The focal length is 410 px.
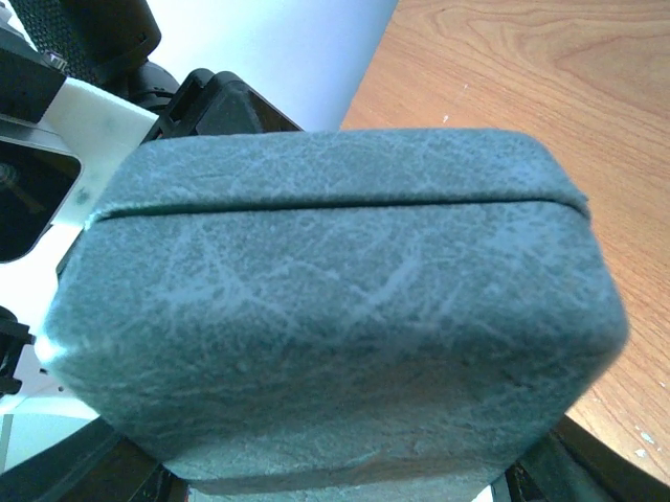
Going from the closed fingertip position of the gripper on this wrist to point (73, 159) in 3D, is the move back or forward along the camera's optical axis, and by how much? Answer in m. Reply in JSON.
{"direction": "forward", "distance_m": 0.028}

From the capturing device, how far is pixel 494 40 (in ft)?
1.22

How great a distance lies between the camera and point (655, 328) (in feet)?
0.73

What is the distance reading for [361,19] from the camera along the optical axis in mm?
601

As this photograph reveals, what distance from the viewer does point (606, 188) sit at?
0.26m

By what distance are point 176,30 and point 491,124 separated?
443 millimetres

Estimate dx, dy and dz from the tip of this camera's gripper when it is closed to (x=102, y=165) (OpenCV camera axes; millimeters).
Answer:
(-83, -62, 46)

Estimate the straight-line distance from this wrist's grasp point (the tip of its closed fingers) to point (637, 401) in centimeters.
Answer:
21.4

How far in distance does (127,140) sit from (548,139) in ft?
0.94

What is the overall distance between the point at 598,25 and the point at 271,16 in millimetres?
430

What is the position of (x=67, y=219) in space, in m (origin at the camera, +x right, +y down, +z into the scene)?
(-0.094, -0.011, 0.143)

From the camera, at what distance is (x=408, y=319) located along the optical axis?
1.69 inches

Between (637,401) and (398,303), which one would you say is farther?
(637,401)

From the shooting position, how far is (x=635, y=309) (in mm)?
231

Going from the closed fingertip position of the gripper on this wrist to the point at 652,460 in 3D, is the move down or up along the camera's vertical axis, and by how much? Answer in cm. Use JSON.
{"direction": "down", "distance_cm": 7.8}

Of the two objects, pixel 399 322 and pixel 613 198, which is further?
pixel 613 198

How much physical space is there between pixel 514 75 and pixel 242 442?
0.37m

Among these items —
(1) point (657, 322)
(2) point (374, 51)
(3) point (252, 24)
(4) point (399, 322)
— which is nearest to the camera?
(4) point (399, 322)

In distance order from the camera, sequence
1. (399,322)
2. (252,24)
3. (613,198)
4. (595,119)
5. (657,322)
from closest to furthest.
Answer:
(399,322)
(657,322)
(613,198)
(595,119)
(252,24)

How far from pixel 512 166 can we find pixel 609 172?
257mm

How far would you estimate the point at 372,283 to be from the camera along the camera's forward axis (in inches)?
1.77

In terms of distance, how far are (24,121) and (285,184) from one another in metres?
0.10

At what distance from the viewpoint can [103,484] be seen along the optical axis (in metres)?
0.06

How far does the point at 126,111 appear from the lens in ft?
0.46

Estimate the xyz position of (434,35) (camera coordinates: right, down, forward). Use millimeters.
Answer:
(112, -239, 454)

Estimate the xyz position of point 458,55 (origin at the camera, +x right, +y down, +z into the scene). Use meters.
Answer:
(0.125, -0.196, 0.413)
